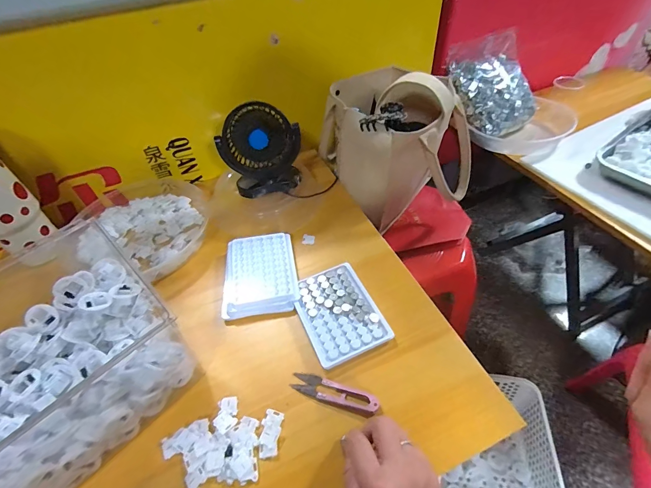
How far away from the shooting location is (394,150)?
0.502 m

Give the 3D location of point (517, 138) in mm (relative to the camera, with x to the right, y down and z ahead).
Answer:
(442, -243, 772)

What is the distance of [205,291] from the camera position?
0.497m

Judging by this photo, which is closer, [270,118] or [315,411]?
[315,411]

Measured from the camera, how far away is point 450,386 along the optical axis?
15.12 inches

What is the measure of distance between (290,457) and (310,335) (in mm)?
134

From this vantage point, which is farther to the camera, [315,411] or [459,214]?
[459,214]

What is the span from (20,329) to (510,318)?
110.1 centimetres

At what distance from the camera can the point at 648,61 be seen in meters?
1.030

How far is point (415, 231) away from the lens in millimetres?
644

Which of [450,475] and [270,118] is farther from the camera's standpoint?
[450,475]

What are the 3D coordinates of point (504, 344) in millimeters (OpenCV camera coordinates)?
(528, 296, 988)

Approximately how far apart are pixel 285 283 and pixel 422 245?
28.8 centimetres

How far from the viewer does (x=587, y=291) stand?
105.4 centimetres

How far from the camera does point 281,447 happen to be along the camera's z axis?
0.355 meters

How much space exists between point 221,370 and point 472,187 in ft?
4.045

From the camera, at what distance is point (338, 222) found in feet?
1.882

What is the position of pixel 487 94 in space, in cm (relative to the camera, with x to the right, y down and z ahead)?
(35.4, -32.6, 73.2)

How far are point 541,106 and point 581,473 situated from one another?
86.1 centimetres

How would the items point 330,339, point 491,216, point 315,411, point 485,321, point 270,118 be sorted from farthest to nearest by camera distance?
point 491,216
point 485,321
point 270,118
point 330,339
point 315,411

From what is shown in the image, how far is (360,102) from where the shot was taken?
2.119 ft

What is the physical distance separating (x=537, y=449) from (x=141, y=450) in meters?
0.740

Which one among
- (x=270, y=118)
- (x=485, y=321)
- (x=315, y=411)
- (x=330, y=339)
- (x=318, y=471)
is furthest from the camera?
(x=485, y=321)
